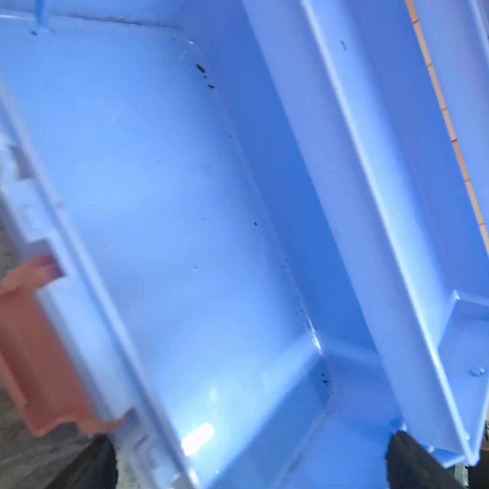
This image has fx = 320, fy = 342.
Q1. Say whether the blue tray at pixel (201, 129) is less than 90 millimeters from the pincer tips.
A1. no

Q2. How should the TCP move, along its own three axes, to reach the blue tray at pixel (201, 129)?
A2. left: 26 millimeters, up: 72 millimeters, forward: 133 millimeters

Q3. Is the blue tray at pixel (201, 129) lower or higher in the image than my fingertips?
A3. higher

